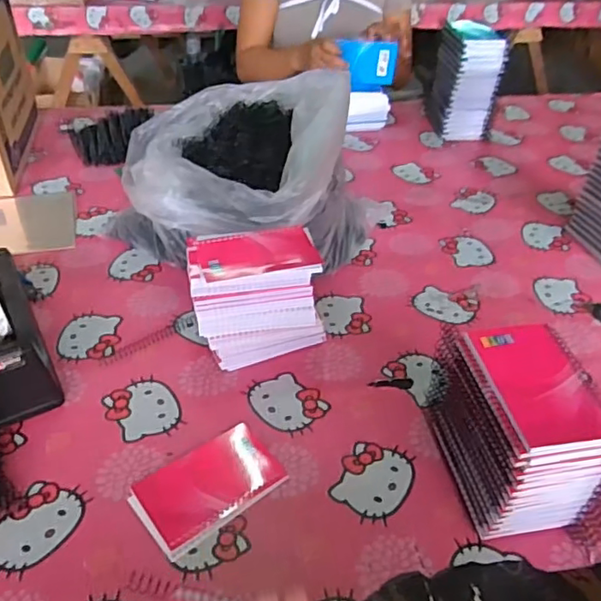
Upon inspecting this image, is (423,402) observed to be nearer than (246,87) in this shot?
Yes

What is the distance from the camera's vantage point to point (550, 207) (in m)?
1.03

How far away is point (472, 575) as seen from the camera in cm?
51.2

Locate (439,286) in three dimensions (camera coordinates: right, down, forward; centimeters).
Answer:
(20.1, -2.0, 83.7)

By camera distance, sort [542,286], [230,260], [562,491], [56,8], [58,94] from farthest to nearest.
1. [58,94]
2. [56,8]
3. [542,286]
4. [230,260]
5. [562,491]

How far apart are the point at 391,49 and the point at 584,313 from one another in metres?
0.69

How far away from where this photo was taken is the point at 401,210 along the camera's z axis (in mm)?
988

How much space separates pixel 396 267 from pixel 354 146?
1.404 feet

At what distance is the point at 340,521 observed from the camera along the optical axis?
1.793ft

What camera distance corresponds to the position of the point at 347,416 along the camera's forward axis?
2.101 feet

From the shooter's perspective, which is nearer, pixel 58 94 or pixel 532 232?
pixel 532 232

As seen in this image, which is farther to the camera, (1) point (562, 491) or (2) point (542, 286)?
(2) point (542, 286)

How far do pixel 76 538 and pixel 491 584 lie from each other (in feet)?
1.21

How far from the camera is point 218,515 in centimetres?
54.0

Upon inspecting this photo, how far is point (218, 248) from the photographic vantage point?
2.151 feet

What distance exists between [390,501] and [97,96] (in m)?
2.33

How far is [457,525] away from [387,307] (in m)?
0.32

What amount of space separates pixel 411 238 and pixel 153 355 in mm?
450

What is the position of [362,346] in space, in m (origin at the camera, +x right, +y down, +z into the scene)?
(0.078, 0.057, 0.727)

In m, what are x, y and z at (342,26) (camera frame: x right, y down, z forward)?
(0.100, -0.644, 1.366)

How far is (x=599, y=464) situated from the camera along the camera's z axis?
48.2 centimetres

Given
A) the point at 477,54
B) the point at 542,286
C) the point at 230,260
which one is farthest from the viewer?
the point at 477,54

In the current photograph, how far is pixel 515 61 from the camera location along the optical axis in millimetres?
2575
